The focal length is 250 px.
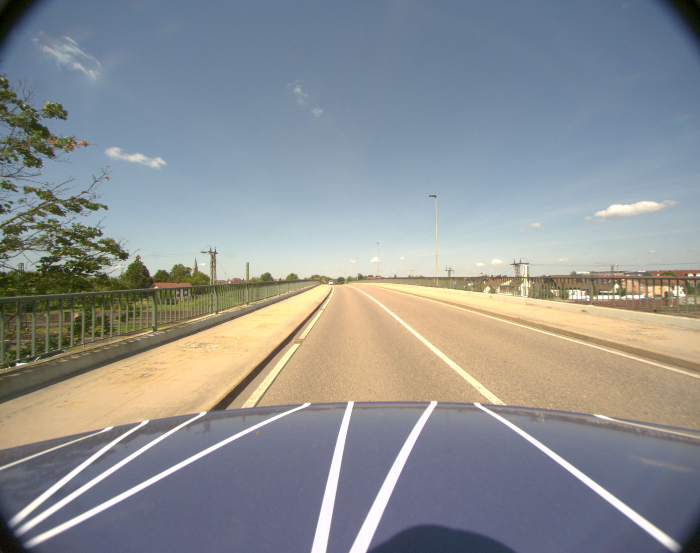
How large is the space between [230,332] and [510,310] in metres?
10.1

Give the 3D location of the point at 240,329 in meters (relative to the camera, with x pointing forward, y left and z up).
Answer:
(7.40, 3.34, -1.50)

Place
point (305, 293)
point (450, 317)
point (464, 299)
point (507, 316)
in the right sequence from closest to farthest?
point (507, 316) → point (450, 317) → point (464, 299) → point (305, 293)

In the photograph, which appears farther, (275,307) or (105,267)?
(275,307)

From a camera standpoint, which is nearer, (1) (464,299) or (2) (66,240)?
(2) (66,240)

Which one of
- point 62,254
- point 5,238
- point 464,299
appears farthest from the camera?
point 464,299

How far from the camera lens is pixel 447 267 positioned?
55963 millimetres

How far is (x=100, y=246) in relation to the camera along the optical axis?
242 inches

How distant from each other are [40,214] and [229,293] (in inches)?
184

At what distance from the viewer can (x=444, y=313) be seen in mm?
10134

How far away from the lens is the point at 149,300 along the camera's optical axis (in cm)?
520

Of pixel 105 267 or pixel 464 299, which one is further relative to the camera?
pixel 464 299

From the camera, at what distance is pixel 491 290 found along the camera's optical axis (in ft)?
43.8

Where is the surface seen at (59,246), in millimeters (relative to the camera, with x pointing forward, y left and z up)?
(5283, 6268, 691)

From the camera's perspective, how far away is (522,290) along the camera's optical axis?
432 inches

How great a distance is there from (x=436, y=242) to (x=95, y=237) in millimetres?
20857

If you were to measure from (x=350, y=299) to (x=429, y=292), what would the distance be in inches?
273

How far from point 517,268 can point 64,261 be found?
142 ft

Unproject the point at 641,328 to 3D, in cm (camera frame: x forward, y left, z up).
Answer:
(623, -736, -125)

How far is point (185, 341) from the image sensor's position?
589 centimetres

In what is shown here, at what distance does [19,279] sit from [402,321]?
9.49 m

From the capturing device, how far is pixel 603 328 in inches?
250

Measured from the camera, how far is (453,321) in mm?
8444
